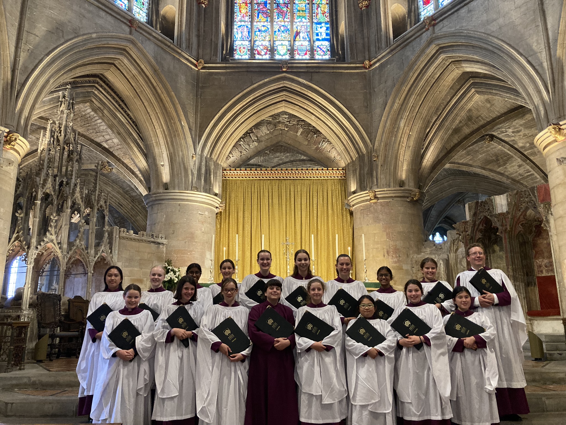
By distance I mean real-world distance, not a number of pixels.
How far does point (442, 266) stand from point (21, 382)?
9548 mm

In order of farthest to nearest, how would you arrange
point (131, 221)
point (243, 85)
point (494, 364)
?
point (131, 221), point (243, 85), point (494, 364)

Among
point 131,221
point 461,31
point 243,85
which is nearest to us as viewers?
point 461,31

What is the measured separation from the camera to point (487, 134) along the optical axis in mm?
15672

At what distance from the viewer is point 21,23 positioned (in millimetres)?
8977

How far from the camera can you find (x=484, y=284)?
4754mm

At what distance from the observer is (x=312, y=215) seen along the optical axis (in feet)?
47.3

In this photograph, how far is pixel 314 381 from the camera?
4074mm

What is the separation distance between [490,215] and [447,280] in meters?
2.12

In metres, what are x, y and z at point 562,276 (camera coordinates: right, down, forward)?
(4.97, 1.14, 8.54)

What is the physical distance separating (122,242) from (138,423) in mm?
7070

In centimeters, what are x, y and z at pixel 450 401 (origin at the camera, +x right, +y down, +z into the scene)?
(153, 172, 438)

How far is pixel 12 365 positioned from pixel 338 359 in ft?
16.2

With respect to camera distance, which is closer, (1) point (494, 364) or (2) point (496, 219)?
(1) point (494, 364)

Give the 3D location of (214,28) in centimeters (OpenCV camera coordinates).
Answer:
(-195, -523, 1370)

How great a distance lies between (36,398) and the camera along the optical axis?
16.7 feet

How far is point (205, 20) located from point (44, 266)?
26.8 feet

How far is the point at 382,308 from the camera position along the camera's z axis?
4.57 m

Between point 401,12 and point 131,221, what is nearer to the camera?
point 401,12

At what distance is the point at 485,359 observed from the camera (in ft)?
14.0

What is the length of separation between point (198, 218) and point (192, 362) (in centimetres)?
831

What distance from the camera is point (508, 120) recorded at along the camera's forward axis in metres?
14.4

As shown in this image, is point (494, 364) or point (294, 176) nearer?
point (494, 364)
